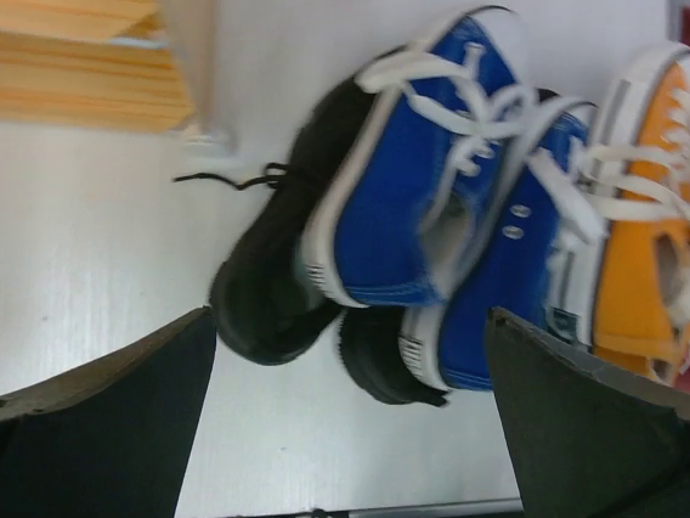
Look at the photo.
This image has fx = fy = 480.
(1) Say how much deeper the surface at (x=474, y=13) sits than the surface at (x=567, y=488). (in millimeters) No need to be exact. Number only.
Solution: 224
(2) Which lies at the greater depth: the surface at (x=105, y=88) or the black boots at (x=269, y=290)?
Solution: surface at (x=105, y=88)
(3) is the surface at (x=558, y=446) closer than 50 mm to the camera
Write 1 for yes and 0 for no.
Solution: 0
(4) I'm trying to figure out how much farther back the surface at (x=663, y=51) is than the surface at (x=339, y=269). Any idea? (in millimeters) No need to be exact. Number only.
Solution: 81
